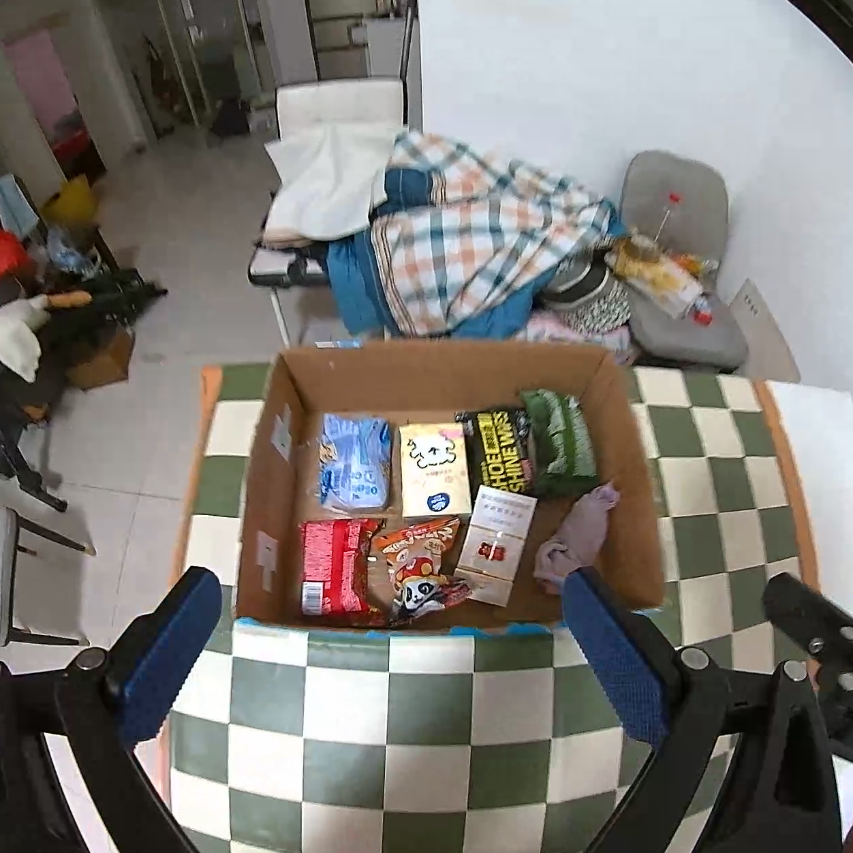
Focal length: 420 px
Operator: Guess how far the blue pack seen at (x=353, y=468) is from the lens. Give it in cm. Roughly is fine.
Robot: ~39 centimetres.
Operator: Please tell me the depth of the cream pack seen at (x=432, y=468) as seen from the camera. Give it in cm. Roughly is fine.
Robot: ~39 centimetres.
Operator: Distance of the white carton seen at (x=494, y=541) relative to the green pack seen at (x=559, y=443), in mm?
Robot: ~113 millimetres.
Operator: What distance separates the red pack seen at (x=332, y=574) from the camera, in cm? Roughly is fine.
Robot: ~36 centimetres.
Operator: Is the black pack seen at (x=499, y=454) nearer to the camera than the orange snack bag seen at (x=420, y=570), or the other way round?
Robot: The orange snack bag.
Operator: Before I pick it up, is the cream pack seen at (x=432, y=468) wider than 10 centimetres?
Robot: No.
